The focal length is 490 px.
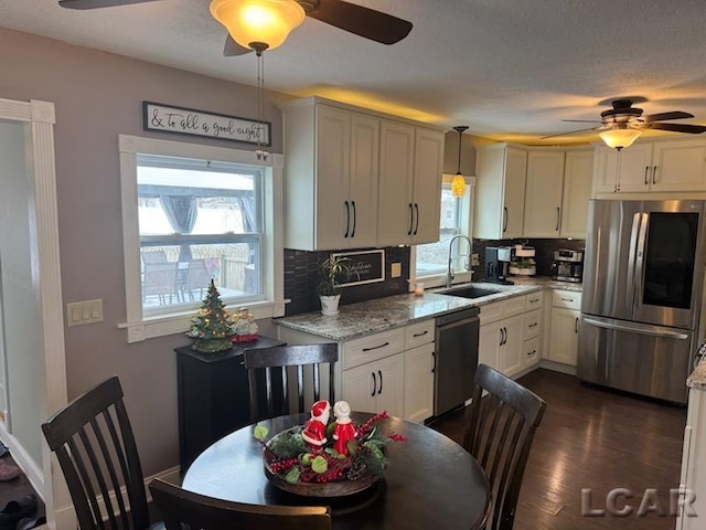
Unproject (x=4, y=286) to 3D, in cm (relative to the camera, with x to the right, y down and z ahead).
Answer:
(-205, 13, 289)

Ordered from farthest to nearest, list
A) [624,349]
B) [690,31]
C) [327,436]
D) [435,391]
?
1. [624,349]
2. [435,391]
3. [690,31]
4. [327,436]

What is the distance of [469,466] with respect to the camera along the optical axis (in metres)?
1.64

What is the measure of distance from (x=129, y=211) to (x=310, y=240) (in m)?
1.07

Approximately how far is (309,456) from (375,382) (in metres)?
1.68

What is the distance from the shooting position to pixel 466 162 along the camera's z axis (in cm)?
483

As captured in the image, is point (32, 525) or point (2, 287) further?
point (2, 287)

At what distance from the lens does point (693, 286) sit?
3916 mm

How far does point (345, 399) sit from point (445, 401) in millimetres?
1058

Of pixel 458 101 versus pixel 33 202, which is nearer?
pixel 33 202

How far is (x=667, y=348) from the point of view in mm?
4047

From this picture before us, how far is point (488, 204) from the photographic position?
195 inches

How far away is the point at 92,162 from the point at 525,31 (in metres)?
2.08

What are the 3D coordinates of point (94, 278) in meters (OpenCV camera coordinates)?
(-1.29, 0.07, 2.45)

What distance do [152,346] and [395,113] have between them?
241 centimetres

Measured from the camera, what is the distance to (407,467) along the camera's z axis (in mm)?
1632

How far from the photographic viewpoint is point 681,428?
3.67 meters

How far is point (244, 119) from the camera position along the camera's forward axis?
2979 millimetres

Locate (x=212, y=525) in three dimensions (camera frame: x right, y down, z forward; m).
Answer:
(-0.29, 0.53, 1.01)

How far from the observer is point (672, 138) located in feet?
13.8

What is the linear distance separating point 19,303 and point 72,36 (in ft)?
4.73

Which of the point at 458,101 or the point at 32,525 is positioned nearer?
the point at 32,525

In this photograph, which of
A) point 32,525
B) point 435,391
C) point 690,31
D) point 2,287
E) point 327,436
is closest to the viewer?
point 327,436
